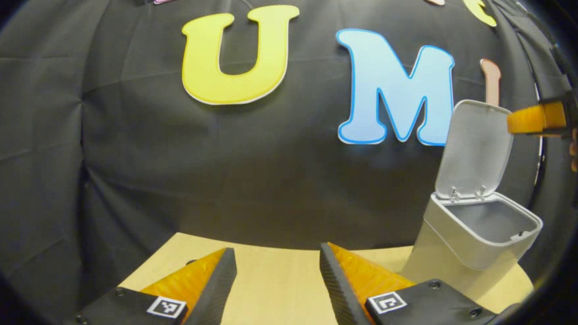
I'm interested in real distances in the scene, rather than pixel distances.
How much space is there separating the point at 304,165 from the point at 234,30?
47.3 centimetres

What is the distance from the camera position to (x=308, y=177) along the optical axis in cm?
54.5

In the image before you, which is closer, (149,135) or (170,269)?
(170,269)

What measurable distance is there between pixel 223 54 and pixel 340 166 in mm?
466

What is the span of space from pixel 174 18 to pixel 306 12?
42.7 centimetres

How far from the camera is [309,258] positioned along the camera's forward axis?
58.1 cm

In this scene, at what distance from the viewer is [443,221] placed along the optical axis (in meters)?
0.28

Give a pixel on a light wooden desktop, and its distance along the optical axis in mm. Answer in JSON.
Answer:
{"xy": [274, 284], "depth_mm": 466}

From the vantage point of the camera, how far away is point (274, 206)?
578mm

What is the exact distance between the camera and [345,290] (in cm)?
8.3

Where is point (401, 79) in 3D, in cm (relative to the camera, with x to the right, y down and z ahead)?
(30.3, -24.7, 46.4)

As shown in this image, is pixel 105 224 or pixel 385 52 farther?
pixel 105 224

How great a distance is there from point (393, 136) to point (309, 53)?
32.3 cm

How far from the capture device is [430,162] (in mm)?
512

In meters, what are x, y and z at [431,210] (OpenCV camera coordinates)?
(0.270, 0.104, 0.324)

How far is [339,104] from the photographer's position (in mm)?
498

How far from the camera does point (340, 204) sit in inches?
22.22

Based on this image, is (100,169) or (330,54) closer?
(330,54)
